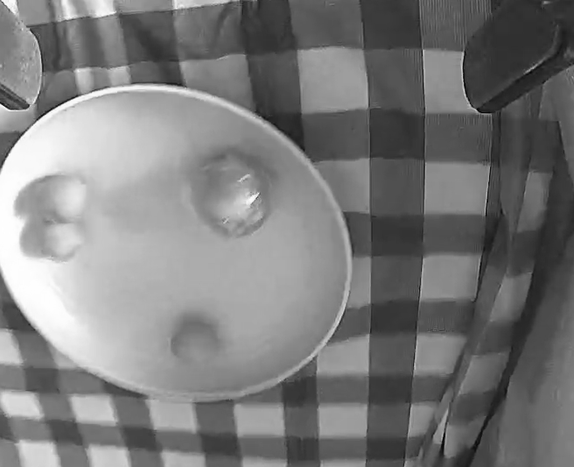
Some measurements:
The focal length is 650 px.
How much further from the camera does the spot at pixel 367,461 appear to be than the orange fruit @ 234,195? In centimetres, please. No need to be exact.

14 cm

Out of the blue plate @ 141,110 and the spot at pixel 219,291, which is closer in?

the blue plate @ 141,110

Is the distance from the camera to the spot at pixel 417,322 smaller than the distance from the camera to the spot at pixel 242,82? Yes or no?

no

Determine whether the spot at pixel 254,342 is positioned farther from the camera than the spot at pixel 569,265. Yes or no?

yes

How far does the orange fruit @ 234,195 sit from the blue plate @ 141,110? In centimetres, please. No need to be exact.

6 cm

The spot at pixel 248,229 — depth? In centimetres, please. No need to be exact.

31 cm

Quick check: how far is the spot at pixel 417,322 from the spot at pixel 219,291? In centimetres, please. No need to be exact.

12 cm

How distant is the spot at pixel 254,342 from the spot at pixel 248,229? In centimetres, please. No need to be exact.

9 cm

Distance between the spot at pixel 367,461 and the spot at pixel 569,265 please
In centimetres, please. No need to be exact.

25 cm

